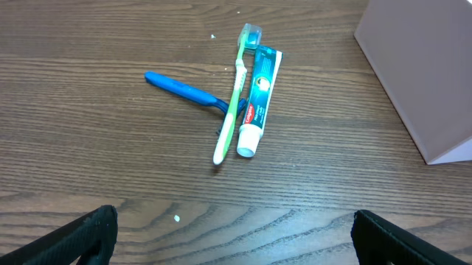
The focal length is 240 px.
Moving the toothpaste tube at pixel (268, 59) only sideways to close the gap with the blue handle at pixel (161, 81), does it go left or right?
left

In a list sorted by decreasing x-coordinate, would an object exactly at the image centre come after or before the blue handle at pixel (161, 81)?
before

